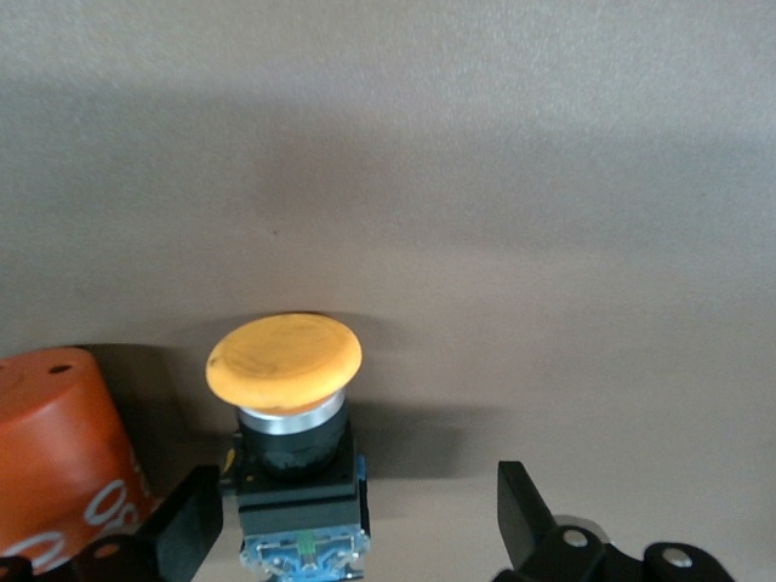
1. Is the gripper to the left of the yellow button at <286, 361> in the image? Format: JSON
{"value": false}
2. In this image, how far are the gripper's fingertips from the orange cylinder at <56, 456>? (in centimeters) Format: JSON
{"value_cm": 9.2}
